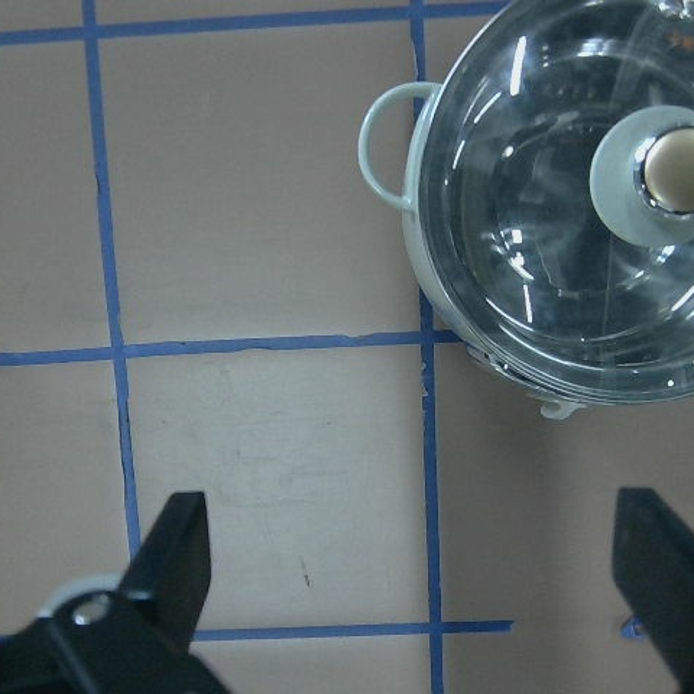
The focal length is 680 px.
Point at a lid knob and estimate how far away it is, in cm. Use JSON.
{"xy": [686, 172], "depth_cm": 29.8}
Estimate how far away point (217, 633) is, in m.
0.55
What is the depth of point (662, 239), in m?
0.32
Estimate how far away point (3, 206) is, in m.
0.51
